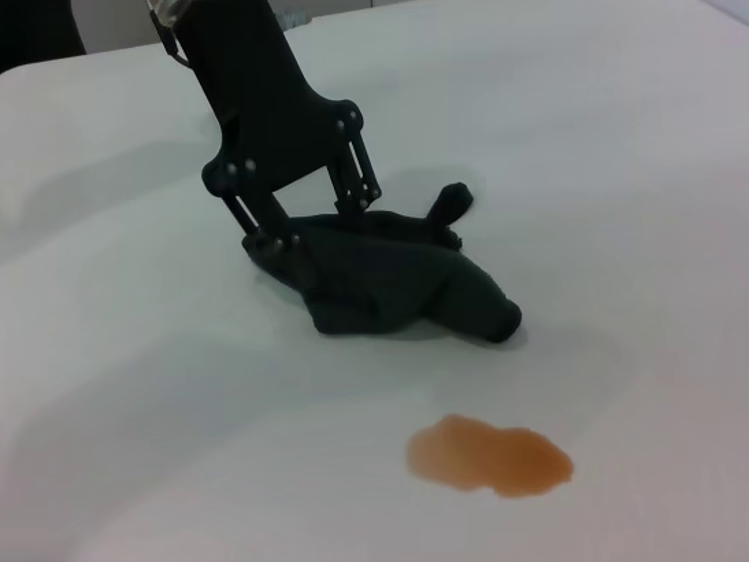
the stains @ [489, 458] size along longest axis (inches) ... 2.6
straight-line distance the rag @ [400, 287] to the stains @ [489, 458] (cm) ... 8.8
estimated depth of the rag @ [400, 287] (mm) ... 383
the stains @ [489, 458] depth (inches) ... 13.3
